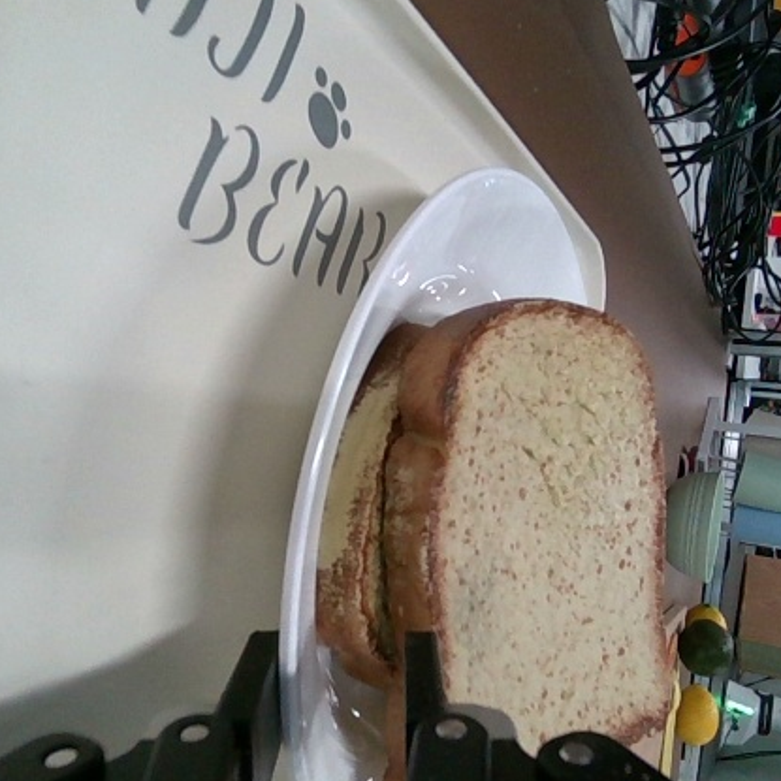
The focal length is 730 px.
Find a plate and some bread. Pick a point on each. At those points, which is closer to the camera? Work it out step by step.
Plate: at (486, 239), depth ≈ 23.0 cm
Bread: at (352, 593), depth ≈ 17.3 cm
Depths: 17.3 < 23.0
Closer: bread
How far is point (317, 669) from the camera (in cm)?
17.5
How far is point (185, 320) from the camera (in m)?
0.157
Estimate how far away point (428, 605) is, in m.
0.173
